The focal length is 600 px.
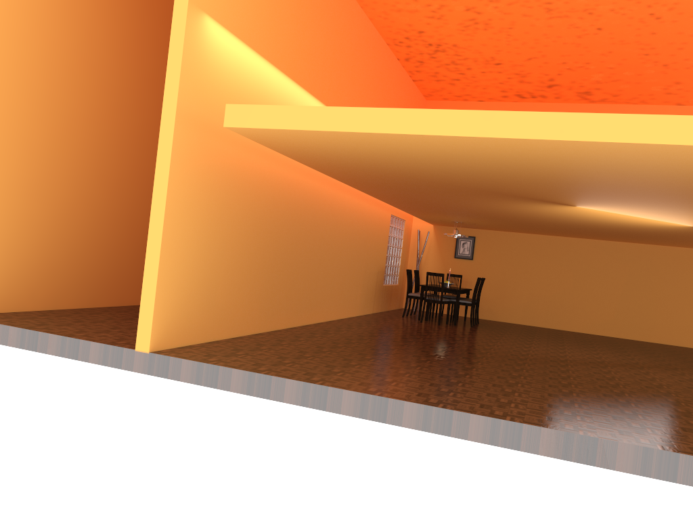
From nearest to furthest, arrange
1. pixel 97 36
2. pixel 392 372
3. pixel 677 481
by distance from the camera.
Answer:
pixel 677 481 → pixel 392 372 → pixel 97 36

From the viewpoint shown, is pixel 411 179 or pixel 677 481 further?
pixel 411 179

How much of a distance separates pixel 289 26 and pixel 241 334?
123 inches

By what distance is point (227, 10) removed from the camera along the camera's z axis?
16.4 feet

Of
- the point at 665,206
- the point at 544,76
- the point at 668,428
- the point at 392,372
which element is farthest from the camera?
the point at 544,76

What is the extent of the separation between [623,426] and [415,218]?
8.43 metres

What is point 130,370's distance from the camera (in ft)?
14.9

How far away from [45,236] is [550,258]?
8.55 metres

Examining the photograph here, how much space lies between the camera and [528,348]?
7554 mm

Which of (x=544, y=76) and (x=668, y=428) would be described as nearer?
(x=668, y=428)

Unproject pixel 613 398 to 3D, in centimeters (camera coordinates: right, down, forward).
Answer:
(212, 110, 477)

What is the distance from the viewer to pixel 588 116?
140 inches

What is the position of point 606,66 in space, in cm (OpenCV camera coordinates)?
(393, -293, 906)

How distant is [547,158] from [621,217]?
3.42 metres

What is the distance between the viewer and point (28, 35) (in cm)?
555

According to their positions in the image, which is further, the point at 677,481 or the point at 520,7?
the point at 520,7

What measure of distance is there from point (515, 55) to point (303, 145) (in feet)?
18.5

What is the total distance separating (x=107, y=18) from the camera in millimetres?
6448

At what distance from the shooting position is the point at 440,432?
3767 mm

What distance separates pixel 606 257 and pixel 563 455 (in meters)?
8.17

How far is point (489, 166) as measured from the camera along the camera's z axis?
4.75 meters

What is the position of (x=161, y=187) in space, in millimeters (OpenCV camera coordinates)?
(-1392, -547, 4513)

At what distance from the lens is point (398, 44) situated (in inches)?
360
